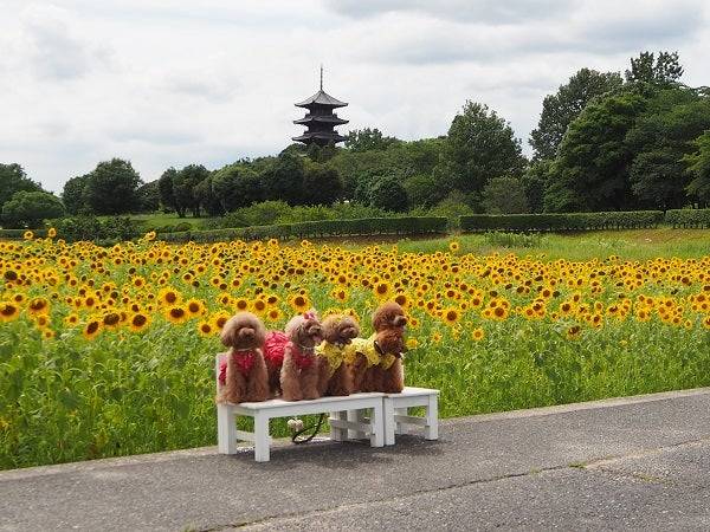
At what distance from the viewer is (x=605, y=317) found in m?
11.4

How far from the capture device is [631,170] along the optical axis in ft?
200

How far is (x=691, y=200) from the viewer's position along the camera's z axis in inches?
2425

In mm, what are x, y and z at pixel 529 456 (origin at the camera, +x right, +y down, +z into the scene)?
(981, 1075, 6359)

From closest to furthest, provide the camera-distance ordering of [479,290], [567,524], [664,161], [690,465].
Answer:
[567,524]
[690,465]
[479,290]
[664,161]

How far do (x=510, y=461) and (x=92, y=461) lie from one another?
7.49 feet

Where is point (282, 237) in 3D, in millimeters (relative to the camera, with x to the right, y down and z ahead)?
(-2683, -1069, 41688)

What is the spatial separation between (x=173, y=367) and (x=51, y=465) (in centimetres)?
133

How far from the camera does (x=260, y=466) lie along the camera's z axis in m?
6.09

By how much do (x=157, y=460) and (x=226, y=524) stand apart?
1.35 meters

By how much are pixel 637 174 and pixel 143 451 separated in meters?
56.2

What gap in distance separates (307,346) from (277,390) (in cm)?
42

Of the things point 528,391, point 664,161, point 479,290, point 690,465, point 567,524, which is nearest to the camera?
point 567,524

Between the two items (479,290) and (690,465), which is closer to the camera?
(690,465)

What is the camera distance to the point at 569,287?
43.8 ft

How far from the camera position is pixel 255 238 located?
42.1 m

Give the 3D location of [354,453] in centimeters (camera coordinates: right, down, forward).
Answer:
(0, 107, 647)

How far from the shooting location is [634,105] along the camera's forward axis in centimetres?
6456

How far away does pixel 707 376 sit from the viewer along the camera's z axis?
9.77 m

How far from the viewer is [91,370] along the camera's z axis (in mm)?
6898

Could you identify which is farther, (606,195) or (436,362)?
(606,195)

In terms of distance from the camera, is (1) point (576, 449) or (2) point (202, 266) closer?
(1) point (576, 449)

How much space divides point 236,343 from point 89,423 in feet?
3.71
